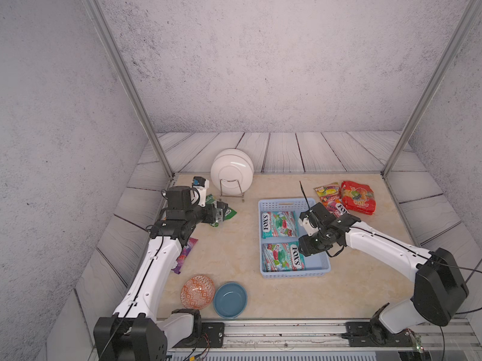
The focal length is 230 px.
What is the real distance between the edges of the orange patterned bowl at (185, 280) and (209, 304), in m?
0.120
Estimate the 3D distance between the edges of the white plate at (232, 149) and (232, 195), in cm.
21.9
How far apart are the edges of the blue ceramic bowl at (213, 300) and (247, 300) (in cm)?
11.7
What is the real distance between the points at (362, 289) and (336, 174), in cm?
59.6
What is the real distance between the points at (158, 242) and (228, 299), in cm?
41.8
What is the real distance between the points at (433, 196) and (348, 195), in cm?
32.6
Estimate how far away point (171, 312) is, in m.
0.655
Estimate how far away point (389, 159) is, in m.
1.187
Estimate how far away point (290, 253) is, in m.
0.911
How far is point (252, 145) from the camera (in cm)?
113.0
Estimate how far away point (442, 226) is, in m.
0.875
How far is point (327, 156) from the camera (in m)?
1.186
